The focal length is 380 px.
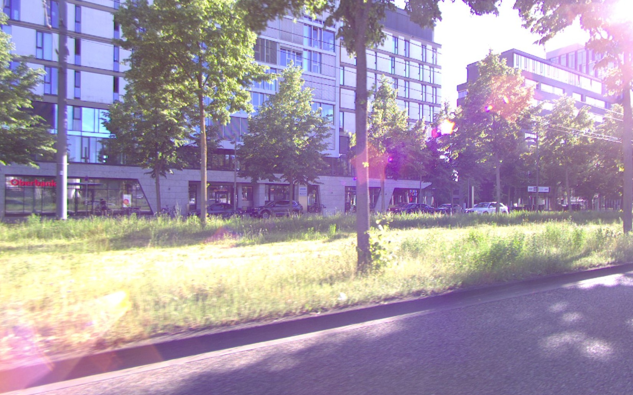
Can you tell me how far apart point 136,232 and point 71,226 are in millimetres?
1971

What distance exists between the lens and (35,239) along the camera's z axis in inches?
434

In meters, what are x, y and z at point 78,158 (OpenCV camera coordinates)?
(-22.16, -3.45, 35.09)

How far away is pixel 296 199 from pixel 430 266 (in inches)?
1564

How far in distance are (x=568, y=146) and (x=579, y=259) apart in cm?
2848

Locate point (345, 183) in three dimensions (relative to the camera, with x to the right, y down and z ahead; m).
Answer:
(3.91, -1.73, 50.35)

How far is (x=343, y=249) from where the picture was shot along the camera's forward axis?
906 cm

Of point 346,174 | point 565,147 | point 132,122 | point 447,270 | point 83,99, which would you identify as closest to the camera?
point 447,270

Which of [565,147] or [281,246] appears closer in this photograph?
[281,246]

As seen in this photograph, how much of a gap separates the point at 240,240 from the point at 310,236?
7.63 ft

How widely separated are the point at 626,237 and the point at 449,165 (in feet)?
101

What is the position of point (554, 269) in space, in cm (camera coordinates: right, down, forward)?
(446, 129, 710)

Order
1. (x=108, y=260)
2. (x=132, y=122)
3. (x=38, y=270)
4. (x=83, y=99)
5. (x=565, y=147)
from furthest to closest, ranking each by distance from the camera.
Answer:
(x=83, y=99) > (x=565, y=147) > (x=132, y=122) > (x=108, y=260) > (x=38, y=270)

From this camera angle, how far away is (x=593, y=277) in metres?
7.28

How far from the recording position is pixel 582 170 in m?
49.4

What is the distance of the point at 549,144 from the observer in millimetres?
31227

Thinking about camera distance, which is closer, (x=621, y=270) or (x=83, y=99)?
(x=621, y=270)

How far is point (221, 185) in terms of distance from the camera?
44086mm

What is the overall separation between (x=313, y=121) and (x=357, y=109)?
24597 mm

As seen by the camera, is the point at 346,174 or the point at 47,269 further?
the point at 346,174

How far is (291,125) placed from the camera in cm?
2962

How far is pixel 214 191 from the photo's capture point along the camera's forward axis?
43622 mm

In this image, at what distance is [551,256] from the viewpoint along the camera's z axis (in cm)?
707
